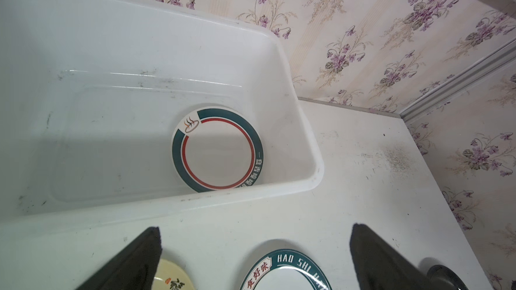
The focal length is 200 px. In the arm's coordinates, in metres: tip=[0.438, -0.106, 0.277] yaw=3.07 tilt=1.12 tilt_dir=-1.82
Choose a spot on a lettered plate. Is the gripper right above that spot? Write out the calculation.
Lettered plate: at (217, 150)
Spot straight below the gripper: (198, 260)
Offset right in the image ≈ 0.007 m
Offset up in the image ≈ 0.171 m
Image right, in the arm's axes = (cos(yaw), sin(yaw)) = (cos(3.07), sin(3.07)) = (-0.997, 0.072)
Image up, in the arm's axes = (-sin(yaw), cos(yaw)) = (-0.072, -0.997)
Move = offset right * image right + offset up * image up = 0.007 * (-0.997, 0.072) + 0.171 * (-0.072, -0.997) = (-0.019, -0.170) m
New position = tip + move = (0.438, -0.106) + (-0.019, -0.170) = (0.419, -0.276) m
Length of the move = sqrt((-0.019)^2 + (-0.170)^2) = 0.171 m
Lined up (within 0.02 m)? 0.171 >= 0.02, so no
